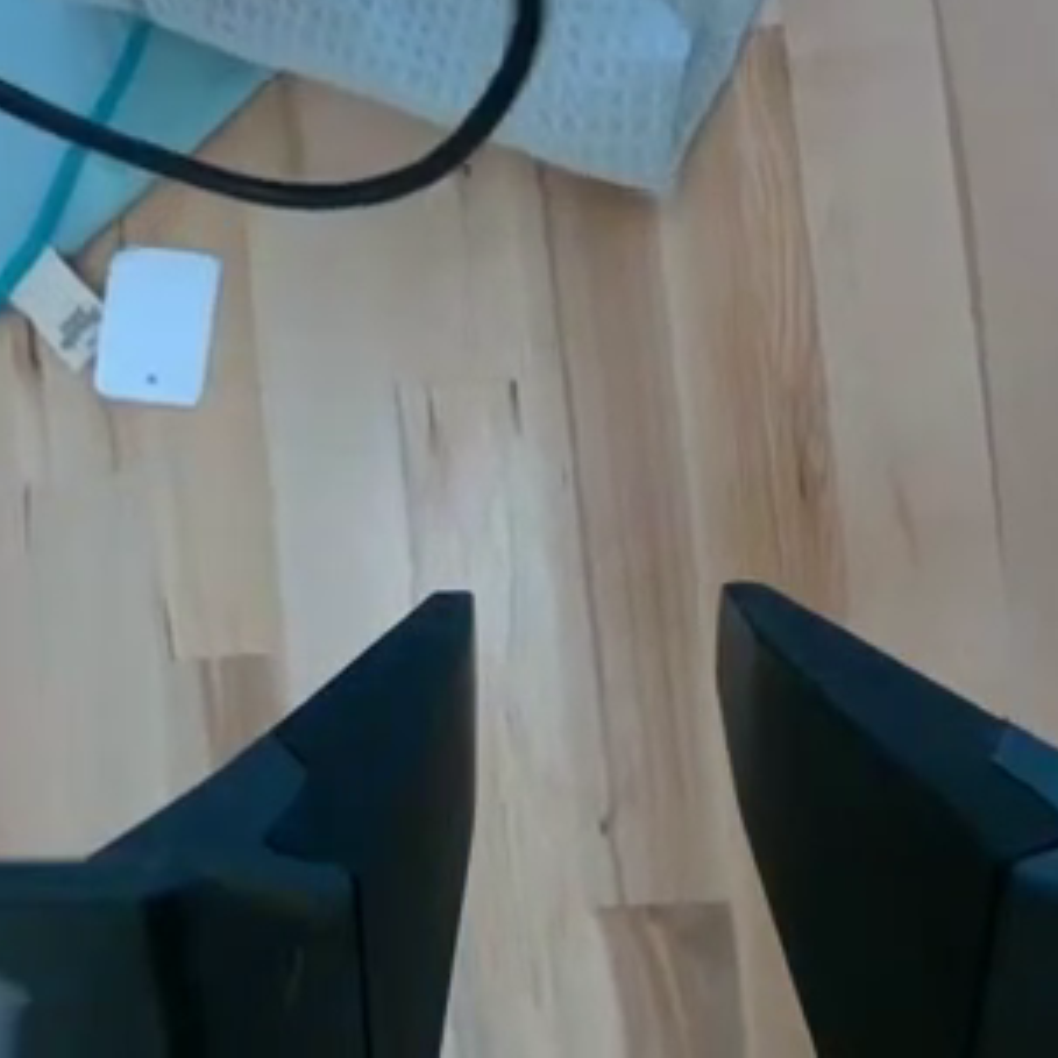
Where should a robot be, right or left of the small white tag seen at (x=162, y=291), to push it away from the side edge of the picture it's nearest? Return JSON. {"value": "left"}
From the point of view of a person staring straight into this camera, is the small white tag seen at (x=162, y=291) toward their left or right? Return JSON. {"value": "right"}
